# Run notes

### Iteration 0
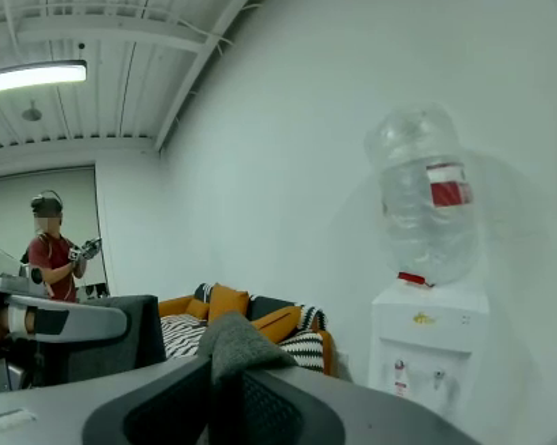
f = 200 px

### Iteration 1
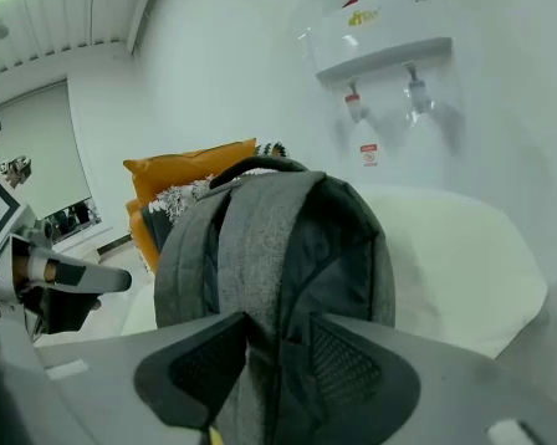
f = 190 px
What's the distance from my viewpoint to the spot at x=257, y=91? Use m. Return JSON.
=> {"result_m": 0.81}
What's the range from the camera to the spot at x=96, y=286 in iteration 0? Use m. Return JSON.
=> {"result_m": 2.02}
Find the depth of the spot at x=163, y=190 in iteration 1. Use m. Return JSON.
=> {"result_m": 0.54}
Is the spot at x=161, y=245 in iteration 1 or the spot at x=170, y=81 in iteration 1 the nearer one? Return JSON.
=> {"result": "spot at x=161, y=245 in iteration 1"}
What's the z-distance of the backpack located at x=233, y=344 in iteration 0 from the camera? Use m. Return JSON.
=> {"result_m": 0.09}
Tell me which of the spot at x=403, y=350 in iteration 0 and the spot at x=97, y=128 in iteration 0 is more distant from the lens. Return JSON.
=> {"result": "spot at x=97, y=128 in iteration 0"}
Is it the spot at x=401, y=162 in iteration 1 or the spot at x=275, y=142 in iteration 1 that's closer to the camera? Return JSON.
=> {"result": "spot at x=401, y=162 in iteration 1"}
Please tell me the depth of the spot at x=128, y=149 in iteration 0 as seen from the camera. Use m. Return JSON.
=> {"result_m": 2.50}
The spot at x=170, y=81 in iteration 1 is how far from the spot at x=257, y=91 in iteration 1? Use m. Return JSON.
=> {"result_m": 1.22}
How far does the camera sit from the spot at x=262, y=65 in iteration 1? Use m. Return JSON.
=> {"result_m": 0.72}
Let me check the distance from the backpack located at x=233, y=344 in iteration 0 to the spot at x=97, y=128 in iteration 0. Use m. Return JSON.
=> {"result_m": 3.30}
